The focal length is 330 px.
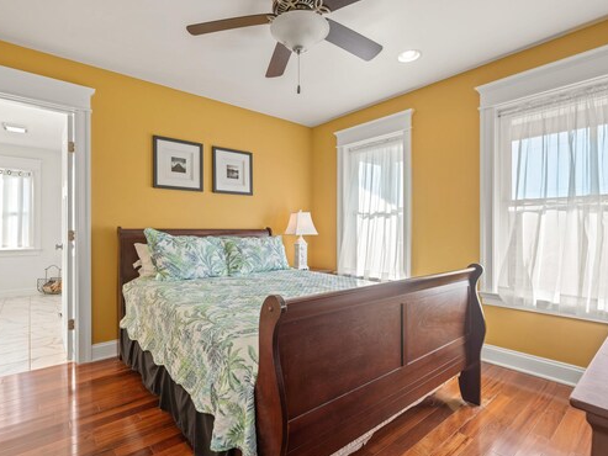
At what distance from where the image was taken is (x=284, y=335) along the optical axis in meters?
1.20

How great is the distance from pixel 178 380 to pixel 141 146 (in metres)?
2.26

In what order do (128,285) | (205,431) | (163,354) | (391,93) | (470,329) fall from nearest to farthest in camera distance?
(205,431)
(163,354)
(470,329)
(128,285)
(391,93)

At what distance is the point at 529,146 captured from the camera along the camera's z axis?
2749mm

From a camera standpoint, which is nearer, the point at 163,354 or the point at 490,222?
the point at 163,354

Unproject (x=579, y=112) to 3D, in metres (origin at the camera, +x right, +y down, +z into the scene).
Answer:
(1.95, -0.82, 2.53)

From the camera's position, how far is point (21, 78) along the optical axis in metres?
2.37

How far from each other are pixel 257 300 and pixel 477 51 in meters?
2.59

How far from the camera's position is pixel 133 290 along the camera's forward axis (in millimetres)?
2523

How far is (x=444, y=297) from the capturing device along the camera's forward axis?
2034 mm

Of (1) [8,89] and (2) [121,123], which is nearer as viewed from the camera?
(1) [8,89]

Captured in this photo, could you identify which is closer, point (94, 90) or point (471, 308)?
point (471, 308)

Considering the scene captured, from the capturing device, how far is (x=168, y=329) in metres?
1.86

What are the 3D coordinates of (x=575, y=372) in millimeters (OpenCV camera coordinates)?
(1914, 1037, 2488)

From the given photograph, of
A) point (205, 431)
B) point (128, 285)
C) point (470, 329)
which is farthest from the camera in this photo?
point (128, 285)

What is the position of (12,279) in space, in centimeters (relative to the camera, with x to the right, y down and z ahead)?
(-476, 84, 501)

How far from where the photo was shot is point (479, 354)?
2244 millimetres

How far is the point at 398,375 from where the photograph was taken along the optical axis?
1698mm

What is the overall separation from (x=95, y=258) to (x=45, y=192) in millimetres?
3835

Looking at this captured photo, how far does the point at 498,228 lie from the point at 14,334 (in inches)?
191

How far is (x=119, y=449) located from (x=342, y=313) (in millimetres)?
1377

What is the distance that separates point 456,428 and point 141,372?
212cm

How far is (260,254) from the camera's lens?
3.20 meters
